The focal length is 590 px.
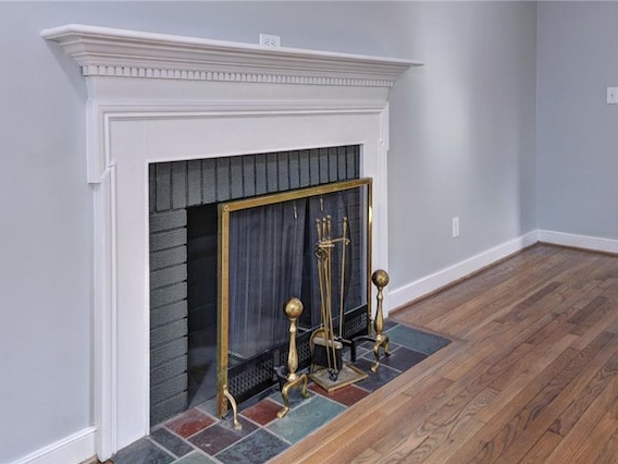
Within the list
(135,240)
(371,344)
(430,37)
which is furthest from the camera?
(430,37)

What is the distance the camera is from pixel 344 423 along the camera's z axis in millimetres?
1862

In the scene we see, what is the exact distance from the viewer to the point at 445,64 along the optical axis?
312cm

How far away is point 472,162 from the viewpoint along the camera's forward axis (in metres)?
3.46

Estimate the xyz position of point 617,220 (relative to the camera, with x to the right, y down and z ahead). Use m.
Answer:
(2.07, -0.08, 4.00)

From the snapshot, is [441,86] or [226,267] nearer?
[226,267]

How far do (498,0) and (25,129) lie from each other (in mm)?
3051

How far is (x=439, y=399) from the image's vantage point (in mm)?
2019

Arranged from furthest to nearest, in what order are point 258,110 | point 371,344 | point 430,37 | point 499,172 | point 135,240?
1. point 499,172
2. point 430,37
3. point 371,344
4. point 258,110
5. point 135,240

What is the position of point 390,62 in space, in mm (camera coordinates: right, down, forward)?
(332, -694, 2433)

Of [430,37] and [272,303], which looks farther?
[430,37]

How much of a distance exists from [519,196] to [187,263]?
281 centimetres

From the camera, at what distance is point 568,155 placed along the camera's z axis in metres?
4.15

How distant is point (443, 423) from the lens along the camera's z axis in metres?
1.86

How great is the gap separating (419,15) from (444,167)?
790mm

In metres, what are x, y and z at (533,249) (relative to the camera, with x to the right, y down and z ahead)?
(1.57, 0.13, 4.17)

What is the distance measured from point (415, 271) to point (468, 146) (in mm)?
864

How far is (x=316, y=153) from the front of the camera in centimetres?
230

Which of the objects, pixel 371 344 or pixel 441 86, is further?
pixel 441 86

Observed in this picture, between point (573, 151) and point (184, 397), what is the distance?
10.9 feet

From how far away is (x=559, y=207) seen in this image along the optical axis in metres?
4.24

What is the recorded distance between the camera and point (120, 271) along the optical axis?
64.7 inches

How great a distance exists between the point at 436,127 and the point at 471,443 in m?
1.79
